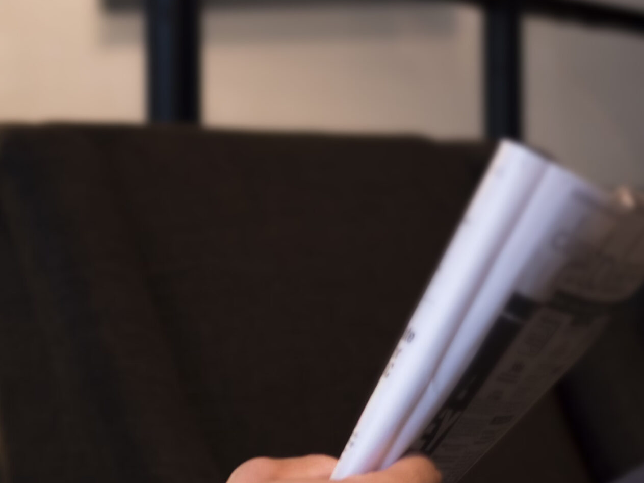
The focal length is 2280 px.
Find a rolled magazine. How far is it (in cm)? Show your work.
Pixel: (511, 310)
Edge pixels: (343, 477), (623, 187)
Size in pixels = sqrt((623 - 343)**2 + (477 - 187)**2) = 403 px
True size ~ 15.5 cm
Depth = focal length * true size / size in pixels = 2280 * 15.5 / 403 = 87.7 cm
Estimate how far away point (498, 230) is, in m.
0.85
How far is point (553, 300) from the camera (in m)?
0.87
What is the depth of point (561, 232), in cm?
85.0
